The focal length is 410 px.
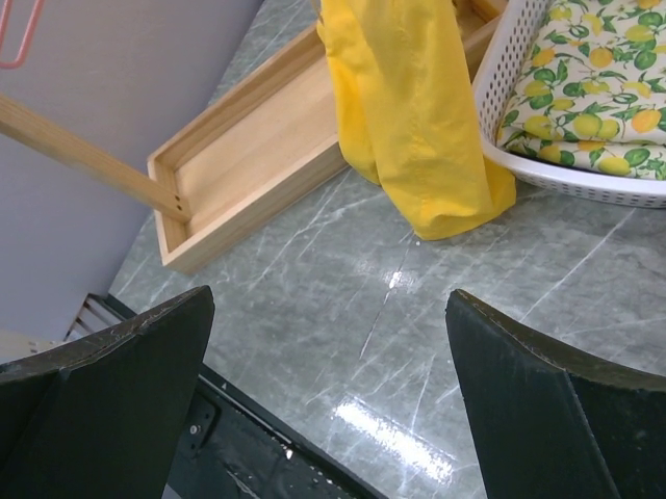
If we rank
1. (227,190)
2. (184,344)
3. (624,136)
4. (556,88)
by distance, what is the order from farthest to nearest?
(227,190), (556,88), (624,136), (184,344)

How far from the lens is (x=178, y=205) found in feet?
2.193

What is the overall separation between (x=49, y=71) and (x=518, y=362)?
75.7 centimetres

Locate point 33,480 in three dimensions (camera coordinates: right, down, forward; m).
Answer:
(-0.052, 0.040, 0.069)

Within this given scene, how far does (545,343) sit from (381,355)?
0.372 m

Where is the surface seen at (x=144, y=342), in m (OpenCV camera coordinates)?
(-0.048, 0.023, 0.099)

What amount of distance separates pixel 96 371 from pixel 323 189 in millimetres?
501

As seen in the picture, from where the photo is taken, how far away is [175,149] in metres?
0.709

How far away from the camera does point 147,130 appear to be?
2.429 ft

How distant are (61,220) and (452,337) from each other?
730 mm

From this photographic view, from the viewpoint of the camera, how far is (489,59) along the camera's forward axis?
41.2 centimetres

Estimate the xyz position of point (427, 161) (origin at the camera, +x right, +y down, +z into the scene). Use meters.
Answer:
(0.077, -0.077, 0.368)

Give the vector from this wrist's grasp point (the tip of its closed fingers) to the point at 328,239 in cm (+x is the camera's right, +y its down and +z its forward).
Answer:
(-1.2, -2.9, 38.9)

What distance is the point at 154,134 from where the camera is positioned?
0.752 m

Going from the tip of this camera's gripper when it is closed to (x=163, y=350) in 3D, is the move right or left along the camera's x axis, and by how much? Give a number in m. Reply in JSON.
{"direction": "left", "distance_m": 0.043}

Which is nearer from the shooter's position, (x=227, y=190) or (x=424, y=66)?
(x=424, y=66)

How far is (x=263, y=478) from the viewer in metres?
0.463

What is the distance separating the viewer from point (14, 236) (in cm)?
62.4

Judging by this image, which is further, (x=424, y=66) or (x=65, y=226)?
(x=65, y=226)

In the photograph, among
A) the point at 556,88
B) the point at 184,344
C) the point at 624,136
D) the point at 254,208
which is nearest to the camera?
the point at 184,344

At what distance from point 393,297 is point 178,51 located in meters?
0.617

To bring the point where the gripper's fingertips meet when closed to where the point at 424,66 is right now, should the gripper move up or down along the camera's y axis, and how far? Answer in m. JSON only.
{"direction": "up", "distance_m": 0.155}

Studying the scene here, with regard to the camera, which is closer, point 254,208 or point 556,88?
point 556,88

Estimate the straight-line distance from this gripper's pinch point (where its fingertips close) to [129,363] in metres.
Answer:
0.072

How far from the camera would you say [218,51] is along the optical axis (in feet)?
2.649

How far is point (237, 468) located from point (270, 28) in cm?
73.6

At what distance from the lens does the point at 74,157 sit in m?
0.516
